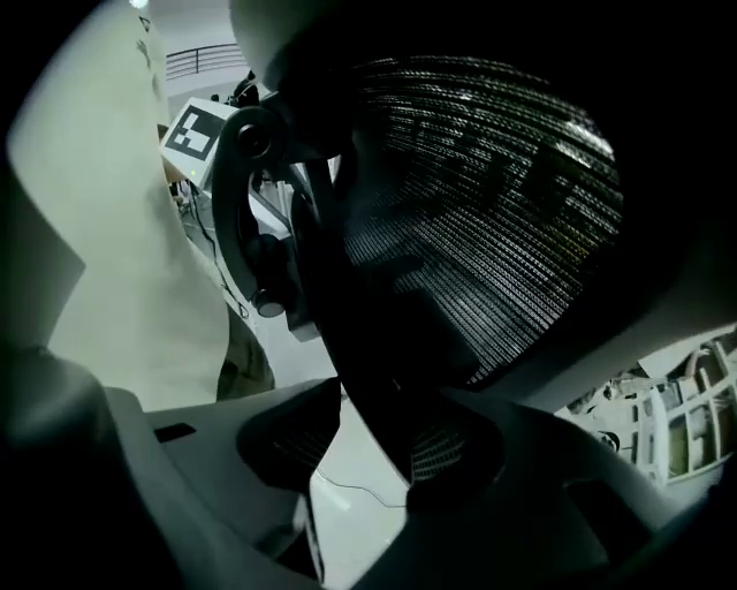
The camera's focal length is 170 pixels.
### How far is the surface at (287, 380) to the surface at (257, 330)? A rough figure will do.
42 centimeters

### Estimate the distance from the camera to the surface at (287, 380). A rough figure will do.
96 centimeters

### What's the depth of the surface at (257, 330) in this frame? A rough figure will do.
108 centimeters

